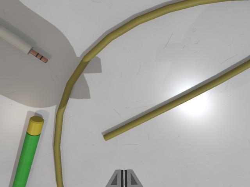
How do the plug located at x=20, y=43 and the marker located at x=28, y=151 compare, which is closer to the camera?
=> The plug.
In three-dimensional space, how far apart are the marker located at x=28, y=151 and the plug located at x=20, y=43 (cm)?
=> 9.1 cm.
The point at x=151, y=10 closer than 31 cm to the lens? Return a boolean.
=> True
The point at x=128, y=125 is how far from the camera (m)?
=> 0.184 m.
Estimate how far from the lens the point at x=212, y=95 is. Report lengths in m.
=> 0.182 m.
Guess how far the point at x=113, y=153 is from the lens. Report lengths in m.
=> 0.200 m.
